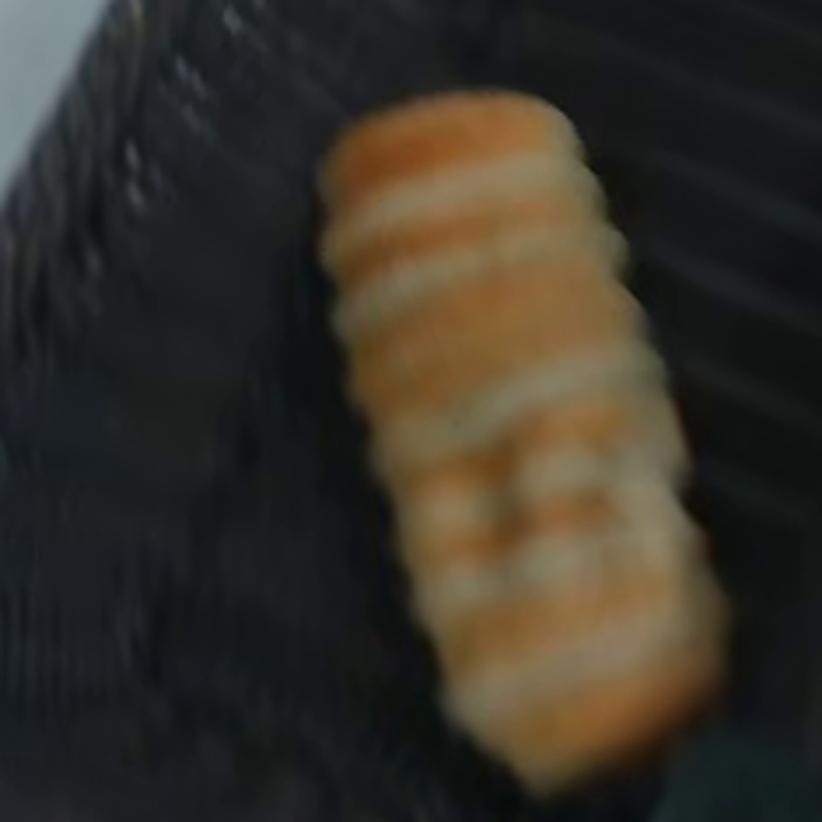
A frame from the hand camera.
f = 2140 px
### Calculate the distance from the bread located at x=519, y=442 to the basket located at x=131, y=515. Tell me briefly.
Estimated: 3.8 in.

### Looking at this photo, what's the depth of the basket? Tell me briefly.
The depth is 19.3 in.

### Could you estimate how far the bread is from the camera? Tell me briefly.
Its depth is about 17.7 in.

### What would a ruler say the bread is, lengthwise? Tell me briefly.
It's about 6.0 in long.

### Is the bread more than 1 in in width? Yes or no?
yes

